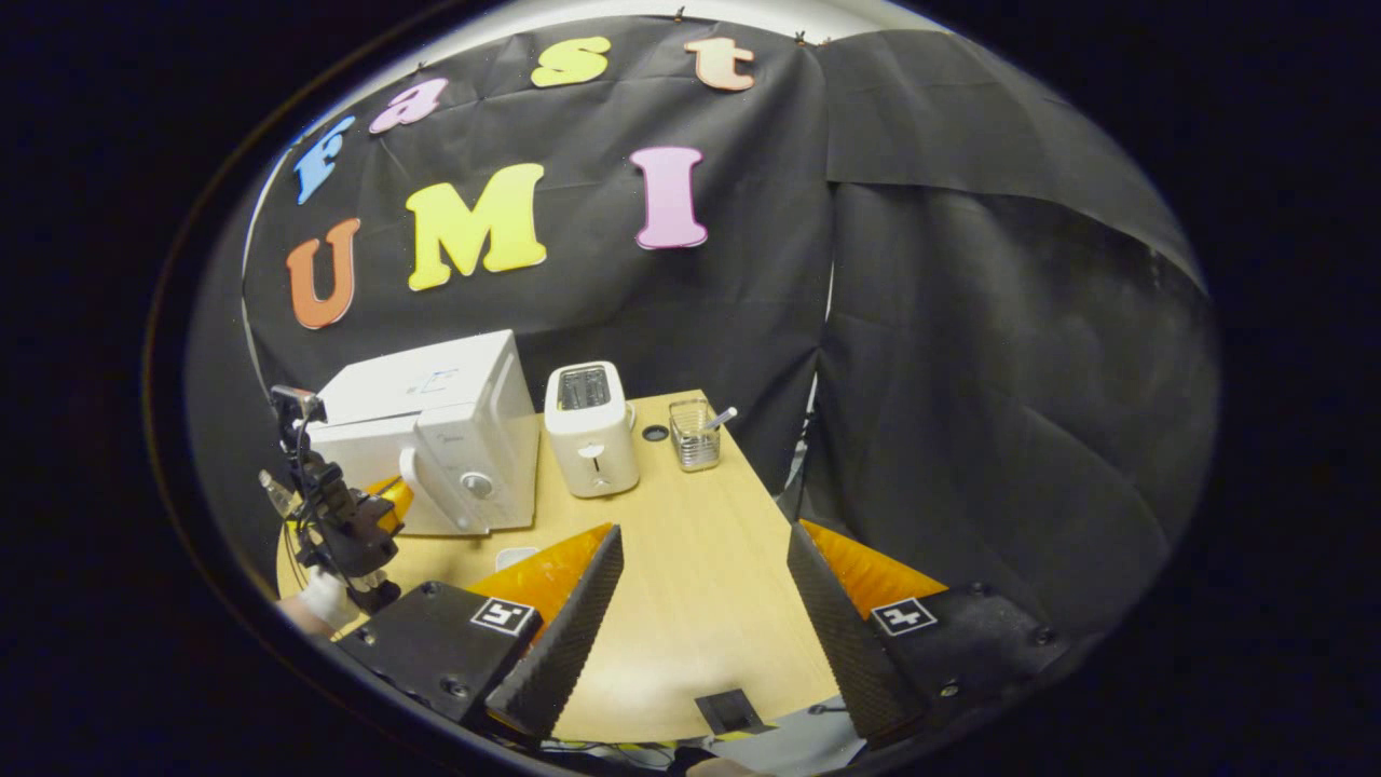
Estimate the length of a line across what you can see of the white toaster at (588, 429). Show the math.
Physical size ≈ 13.4 cm
Opposite edges: (546, 433), (634, 426)
Apparent size = √((634 − 546)² + (433 − 426)²) = 88 px
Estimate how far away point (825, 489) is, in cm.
112.8
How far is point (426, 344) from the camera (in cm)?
68.8
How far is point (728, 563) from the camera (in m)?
0.436
